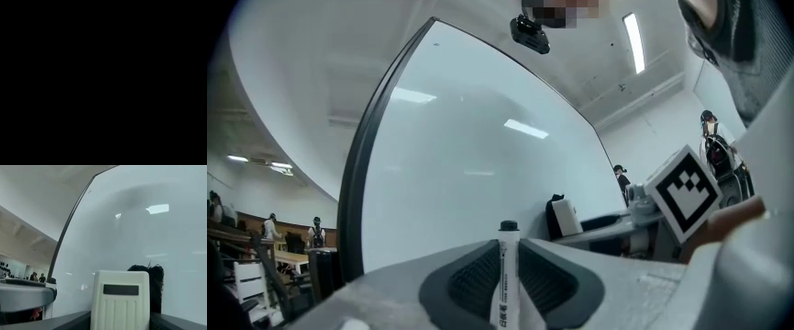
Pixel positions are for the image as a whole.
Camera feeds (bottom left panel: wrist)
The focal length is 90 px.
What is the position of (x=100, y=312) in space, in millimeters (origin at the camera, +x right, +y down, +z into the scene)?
(-4, 54, 66)

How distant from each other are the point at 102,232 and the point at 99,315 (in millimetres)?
155

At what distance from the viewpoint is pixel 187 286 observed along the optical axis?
2.79 inches

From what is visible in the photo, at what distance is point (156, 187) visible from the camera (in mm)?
176

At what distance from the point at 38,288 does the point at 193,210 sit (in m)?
0.262

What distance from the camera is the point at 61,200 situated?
229.9 centimetres

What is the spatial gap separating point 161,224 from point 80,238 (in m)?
0.173

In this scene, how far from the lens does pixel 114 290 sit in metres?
0.075

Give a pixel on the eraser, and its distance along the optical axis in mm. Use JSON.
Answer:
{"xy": [119, 326], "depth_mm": 57}

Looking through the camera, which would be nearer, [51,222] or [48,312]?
[48,312]

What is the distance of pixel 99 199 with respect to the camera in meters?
0.277

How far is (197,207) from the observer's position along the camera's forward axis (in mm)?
104

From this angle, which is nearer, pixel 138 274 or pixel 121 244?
pixel 138 274

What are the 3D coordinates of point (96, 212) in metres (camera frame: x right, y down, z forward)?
(-0.020, -0.091, 0.244)

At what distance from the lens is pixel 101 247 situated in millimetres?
174

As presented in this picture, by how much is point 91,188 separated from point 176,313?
0.463 meters

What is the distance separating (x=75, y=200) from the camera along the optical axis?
2540mm

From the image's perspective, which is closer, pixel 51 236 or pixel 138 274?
pixel 138 274
